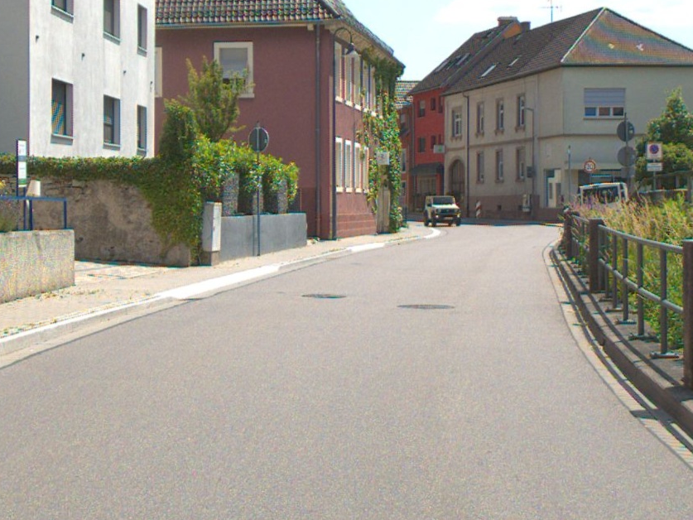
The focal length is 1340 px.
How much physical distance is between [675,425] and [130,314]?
8.69 m

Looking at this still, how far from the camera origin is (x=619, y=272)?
62.7 ft

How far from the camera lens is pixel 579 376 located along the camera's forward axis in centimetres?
1173

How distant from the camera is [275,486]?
7060 mm

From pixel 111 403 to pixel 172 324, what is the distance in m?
5.86

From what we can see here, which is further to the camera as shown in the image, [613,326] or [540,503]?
[613,326]

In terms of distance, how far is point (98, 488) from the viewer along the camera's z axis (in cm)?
682

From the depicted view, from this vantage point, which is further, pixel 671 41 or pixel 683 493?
pixel 671 41

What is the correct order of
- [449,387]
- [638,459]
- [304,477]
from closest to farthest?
[304,477] → [638,459] → [449,387]

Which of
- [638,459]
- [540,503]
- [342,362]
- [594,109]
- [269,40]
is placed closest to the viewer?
[540,503]

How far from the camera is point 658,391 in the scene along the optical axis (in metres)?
11.1

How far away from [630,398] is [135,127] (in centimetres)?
2999

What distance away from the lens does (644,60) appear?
78666mm

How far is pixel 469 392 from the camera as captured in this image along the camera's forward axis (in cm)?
1073

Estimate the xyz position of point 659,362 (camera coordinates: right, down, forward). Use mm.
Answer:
(2744, 850, 11954)

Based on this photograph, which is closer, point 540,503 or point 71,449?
point 540,503

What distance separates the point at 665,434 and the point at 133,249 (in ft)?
64.6

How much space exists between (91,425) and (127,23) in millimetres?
30591

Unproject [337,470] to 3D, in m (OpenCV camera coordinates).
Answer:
(-0.05, 1.11, 7.45)

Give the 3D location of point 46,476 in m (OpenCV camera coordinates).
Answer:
(-1.60, 1.10, 7.13)

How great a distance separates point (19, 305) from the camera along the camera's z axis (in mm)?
16125

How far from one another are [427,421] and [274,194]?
28983 millimetres

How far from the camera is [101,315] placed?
52.5 feet
